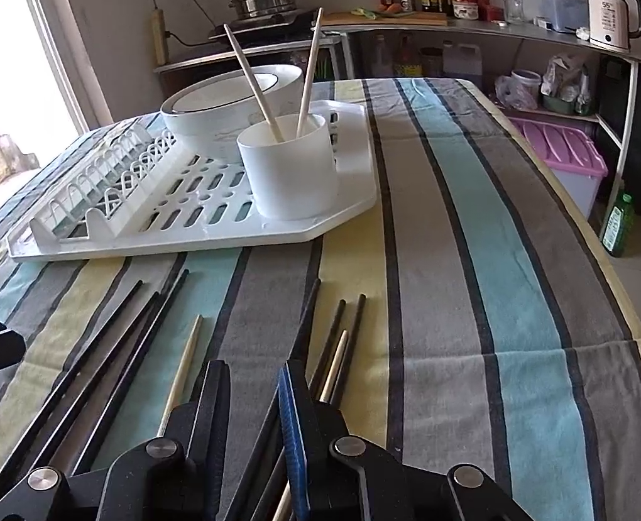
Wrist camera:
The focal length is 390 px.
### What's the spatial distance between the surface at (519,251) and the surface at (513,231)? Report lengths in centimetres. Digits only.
2.4

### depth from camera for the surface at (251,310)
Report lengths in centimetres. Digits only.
23.6

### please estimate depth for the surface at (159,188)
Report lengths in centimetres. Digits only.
37.3

